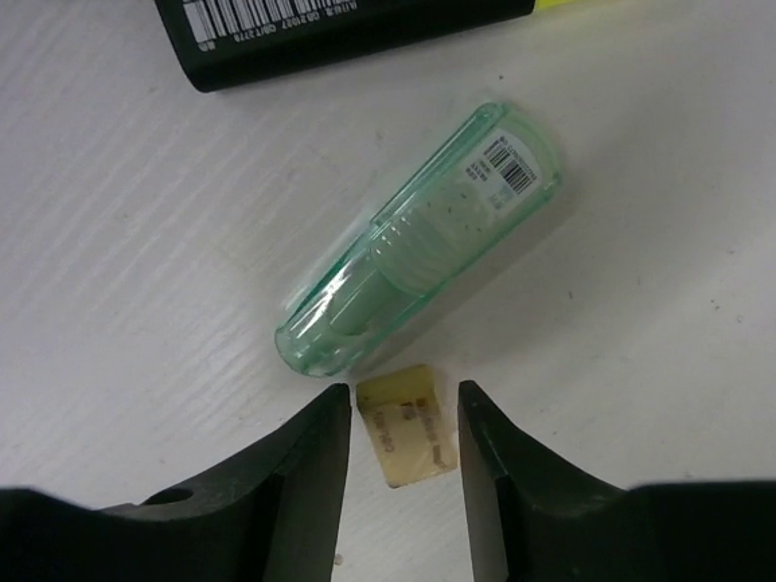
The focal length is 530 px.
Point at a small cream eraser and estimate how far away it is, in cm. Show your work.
Location: (409, 428)
Edges: (371, 439), (442, 412)
Size in pixels = √((442 − 371)² + (439 − 412)²) = 76 px
Physical size ≈ 2.2 cm
Depth = focal length × physical size / size in pixels = 530 × 2.2 / 76 = 15.3 cm
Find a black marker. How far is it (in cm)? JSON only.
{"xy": [339, 27], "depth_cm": 10.4}
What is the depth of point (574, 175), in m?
0.138
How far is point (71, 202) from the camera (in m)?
0.122
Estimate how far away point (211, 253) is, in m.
0.132
